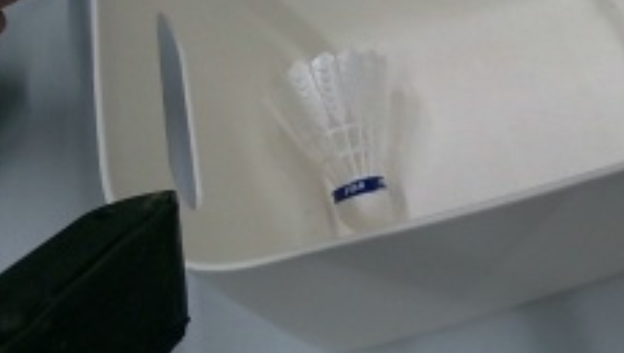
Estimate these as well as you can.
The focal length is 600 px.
Input: For this photo, is point (20, 12) or the white shuttlecock at (340, 130) closer to the camera?
Output: the white shuttlecock at (340, 130)
Input: Which of these two is further from the camera: point (456, 142), the bin at (550, 235)?
Output: point (456, 142)
Input: Which is farther from the spot the photo was taken from, point (64, 64) or point (321, 202)?
Output: point (64, 64)
Input: quick check: point (260, 45) or point (120, 23) closer to cam?
Output: point (120, 23)
